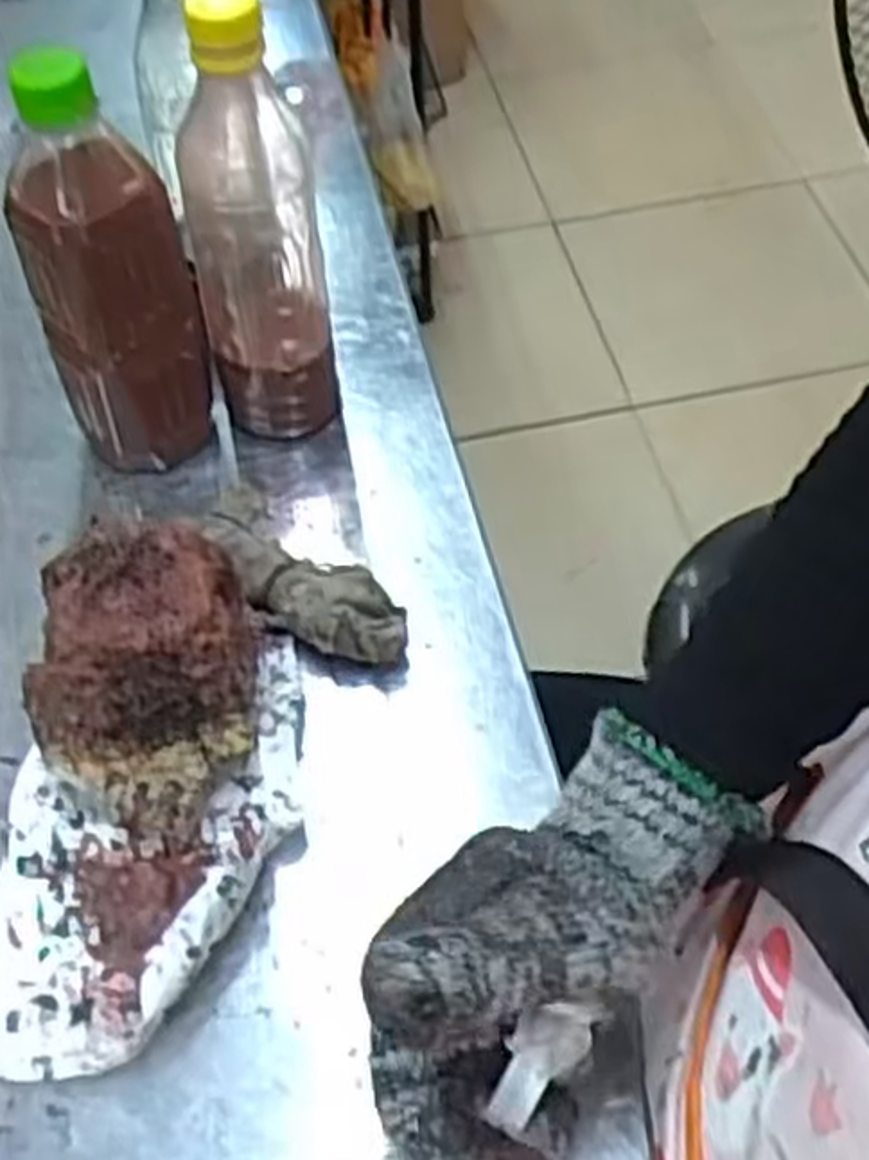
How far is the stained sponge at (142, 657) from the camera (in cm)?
49.8
